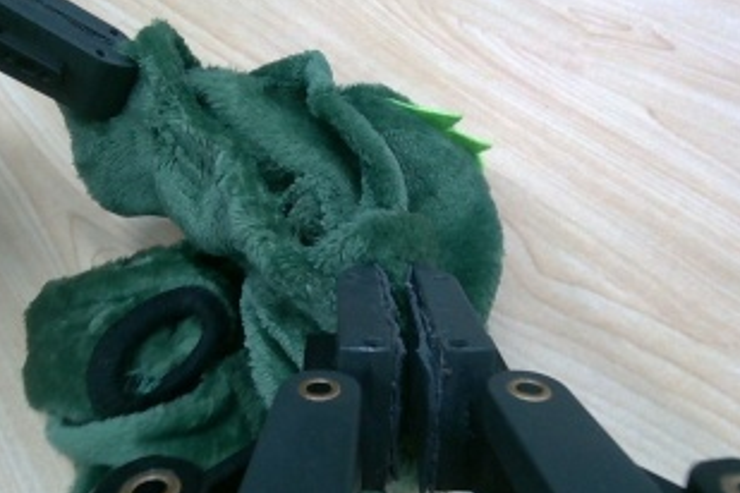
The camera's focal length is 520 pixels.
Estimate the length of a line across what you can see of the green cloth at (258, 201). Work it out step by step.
Actual span ≈ 15.8 cm
Edge pixels: (27, 328), (426, 110)
Span in the image = √((426 − 27)² + (328 − 110)²) = 455 px
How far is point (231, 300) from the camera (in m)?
0.176
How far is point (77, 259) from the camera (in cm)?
23.1
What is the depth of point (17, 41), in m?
0.151
